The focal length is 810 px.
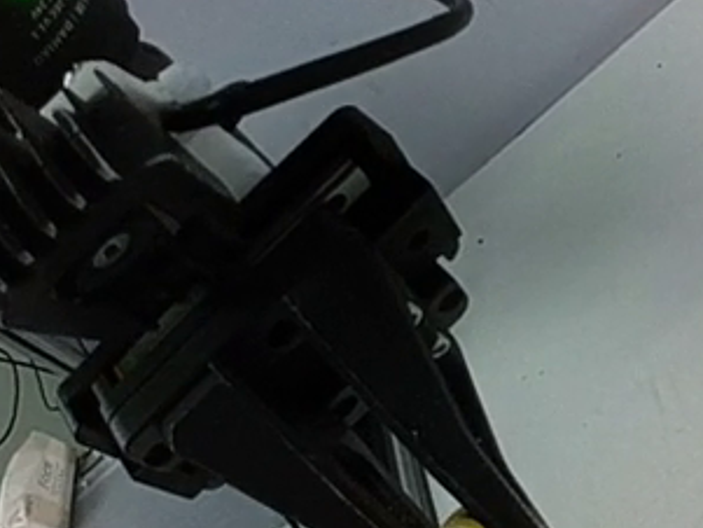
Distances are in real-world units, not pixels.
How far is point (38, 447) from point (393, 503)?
897mm

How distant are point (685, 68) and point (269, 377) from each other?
19.48 inches

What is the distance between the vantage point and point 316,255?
0.17m

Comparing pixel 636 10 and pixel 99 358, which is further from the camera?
pixel 636 10

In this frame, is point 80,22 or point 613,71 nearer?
point 80,22

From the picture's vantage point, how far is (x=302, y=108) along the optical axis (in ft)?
2.17

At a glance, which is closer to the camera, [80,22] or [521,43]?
[80,22]

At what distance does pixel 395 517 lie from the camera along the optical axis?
0.523 feet

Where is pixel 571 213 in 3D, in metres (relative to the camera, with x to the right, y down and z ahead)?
(0.160, -0.036, 0.572)

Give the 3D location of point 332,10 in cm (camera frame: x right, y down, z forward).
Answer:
(-1.7, -19.9, 61.5)

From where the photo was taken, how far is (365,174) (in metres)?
0.18

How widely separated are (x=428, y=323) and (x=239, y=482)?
0.07 meters

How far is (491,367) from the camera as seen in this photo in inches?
21.60

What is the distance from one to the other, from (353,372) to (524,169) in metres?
0.51

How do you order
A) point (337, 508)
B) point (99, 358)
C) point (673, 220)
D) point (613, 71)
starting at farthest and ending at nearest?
point (613, 71) > point (673, 220) > point (99, 358) > point (337, 508)

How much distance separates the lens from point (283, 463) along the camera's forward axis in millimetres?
159

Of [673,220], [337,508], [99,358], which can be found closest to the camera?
[337,508]

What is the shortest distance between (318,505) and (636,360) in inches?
13.68

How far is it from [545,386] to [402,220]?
1.105 ft

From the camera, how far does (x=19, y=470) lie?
2.976ft

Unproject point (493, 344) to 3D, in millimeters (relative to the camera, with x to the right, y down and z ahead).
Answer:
(100, 57, 561)

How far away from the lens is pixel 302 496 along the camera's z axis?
0.16m

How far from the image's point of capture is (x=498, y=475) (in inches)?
6.02
